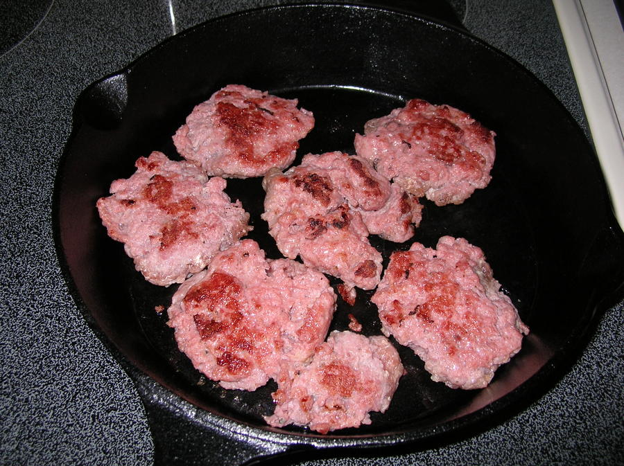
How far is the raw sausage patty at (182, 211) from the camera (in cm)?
39.8
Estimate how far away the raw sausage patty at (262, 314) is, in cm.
35.9
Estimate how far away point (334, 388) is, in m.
0.33
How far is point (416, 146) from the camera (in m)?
0.42
